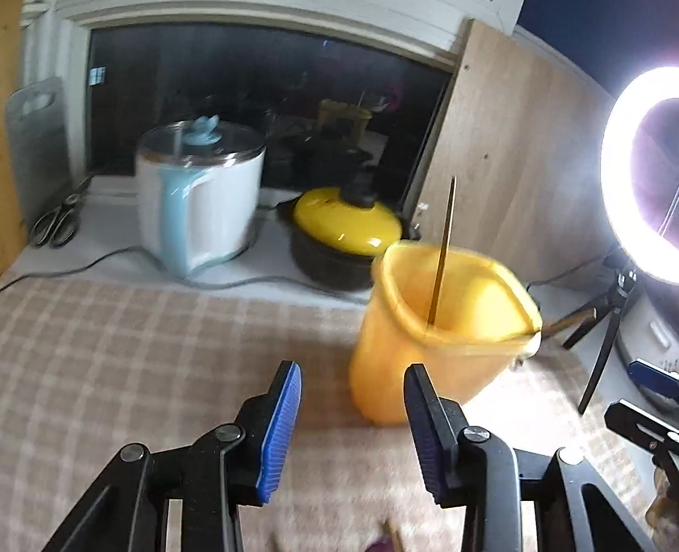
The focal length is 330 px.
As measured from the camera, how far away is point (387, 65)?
17.44 inches

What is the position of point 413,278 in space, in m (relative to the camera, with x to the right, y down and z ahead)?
(0.067, 0.002, 0.289)

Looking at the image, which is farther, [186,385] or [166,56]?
[166,56]

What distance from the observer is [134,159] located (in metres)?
0.49

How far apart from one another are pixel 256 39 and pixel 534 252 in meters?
0.63

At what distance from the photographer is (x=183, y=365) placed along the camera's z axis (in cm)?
28.9

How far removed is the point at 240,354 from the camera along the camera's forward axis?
1.048 feet

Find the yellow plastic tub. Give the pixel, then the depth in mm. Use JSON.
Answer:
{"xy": [434, 335], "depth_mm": 202}

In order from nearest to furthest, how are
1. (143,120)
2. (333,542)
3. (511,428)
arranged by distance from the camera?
(333,542) → (511,428) → (143,120)

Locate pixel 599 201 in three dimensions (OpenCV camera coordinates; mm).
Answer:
(551, -166, 523)

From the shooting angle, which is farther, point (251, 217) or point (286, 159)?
point (286, 159)

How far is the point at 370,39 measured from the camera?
386mm

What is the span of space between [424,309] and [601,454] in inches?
13.93

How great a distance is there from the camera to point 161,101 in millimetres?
435

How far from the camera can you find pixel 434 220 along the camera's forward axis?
49.6cm

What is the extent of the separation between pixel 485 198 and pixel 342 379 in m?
0.37

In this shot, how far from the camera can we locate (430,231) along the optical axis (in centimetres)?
50.6

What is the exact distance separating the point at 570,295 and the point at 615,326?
374 mm
